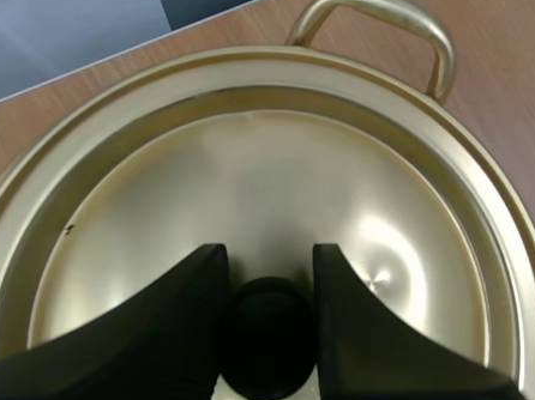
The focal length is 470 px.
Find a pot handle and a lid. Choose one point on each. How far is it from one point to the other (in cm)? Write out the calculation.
Pot handle: pixel (378, 1), depth ≈ 14.0 cm
Lid: pixel (269, 151), depth ≈ 14.8 cm
Offset across the image ≈ 5.6 cm
Depth offset = 14.8 − 14.0 = 0.8 cm
Total distance = √(offset across the image² + depth offset²) = √(5.6² + 0.8²) = 5.7 cm
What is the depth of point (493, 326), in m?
0.146
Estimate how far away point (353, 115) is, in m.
0.148
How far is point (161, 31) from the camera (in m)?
0.253
